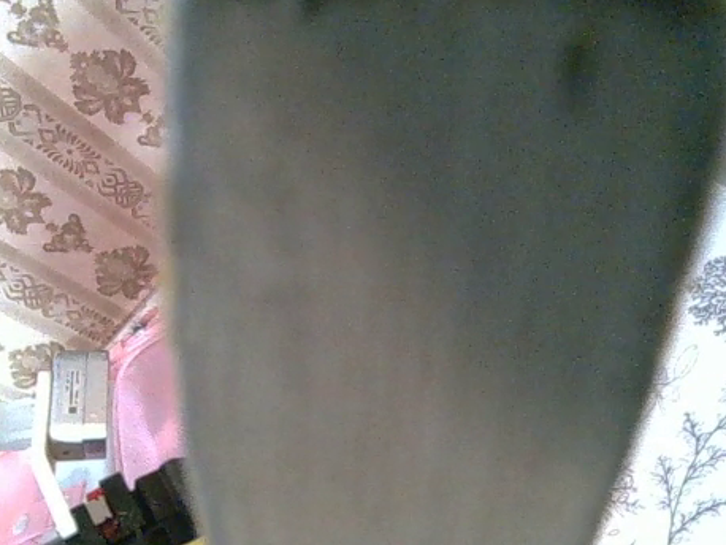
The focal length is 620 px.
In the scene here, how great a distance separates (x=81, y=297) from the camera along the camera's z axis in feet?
2.103

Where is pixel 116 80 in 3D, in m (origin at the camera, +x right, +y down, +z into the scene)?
(-0.222, -0.173, 0.556)

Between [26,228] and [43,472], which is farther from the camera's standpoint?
[26,228]

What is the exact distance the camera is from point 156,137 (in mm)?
599

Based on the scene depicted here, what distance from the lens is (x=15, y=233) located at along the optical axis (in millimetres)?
578

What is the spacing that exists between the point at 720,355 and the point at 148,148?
1.677 ft

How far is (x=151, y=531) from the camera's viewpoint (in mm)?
233

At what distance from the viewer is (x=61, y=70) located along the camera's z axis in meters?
0.530

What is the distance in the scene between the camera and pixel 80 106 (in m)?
0.552

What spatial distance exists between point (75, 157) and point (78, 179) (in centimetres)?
2.2

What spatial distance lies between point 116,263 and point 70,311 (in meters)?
0.071

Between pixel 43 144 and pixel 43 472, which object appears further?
pixel 43 144

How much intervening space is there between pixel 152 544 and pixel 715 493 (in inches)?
10.01

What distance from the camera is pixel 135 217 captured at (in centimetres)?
62.8

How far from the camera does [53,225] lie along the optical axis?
592 mm

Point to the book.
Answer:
[454,282]

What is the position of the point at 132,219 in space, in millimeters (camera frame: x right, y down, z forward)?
(-236, -54, 628)

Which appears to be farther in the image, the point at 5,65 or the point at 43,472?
the point at 5,65
